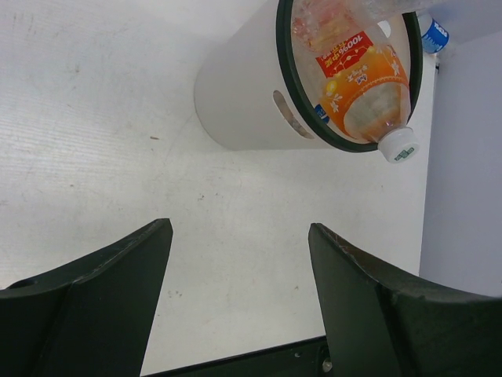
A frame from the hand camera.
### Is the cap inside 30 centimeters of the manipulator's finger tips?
Yes

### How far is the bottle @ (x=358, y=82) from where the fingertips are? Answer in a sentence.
The bottle @ (x=358, y=82) sits 18.2 centimeters from the gripper's fingertips.

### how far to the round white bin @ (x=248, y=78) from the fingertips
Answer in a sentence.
Right now, the round white bin is 20.8 centimeters from the gripper tips.

